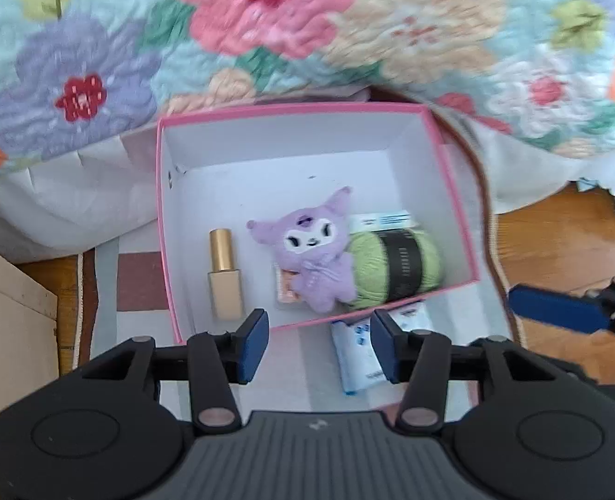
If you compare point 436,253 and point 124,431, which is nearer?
point 124,431

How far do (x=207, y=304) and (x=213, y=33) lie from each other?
0.276 meters

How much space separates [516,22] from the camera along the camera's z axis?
0.208 metres

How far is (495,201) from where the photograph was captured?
1.570ft

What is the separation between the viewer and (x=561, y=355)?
427mm

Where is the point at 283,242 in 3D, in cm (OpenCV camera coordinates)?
(-2.2, -0.7, 32.9)

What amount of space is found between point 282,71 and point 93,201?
24.2 cm

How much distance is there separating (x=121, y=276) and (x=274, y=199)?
0.671 ft

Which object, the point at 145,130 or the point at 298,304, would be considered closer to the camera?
the point at 145,130

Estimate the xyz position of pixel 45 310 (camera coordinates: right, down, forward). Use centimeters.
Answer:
(-29.1, 7.1, 29.9)

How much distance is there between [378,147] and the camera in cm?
44.6

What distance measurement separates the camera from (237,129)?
0.338 m

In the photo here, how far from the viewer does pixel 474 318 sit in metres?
0.422

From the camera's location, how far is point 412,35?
0.252 meters

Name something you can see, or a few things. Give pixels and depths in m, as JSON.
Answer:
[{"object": "green yarn ball", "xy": [399, 266], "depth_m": 0.340}, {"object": "floral quilt", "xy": [267, 29], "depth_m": 0.274}, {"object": "pink box", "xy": [445, 173], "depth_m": 0.346}, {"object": "small white-blue carton", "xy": [383, 220], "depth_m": 0.383}, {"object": "white-blue packet", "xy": [359, 354], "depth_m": 0.355}, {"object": "purple plush toy", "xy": [313, 259], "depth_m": 0.326}]

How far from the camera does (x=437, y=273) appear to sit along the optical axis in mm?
358

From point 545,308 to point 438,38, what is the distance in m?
0.239

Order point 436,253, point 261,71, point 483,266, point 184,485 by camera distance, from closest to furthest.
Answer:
point 184,485
point 261,71
point 436,253
point 483,266
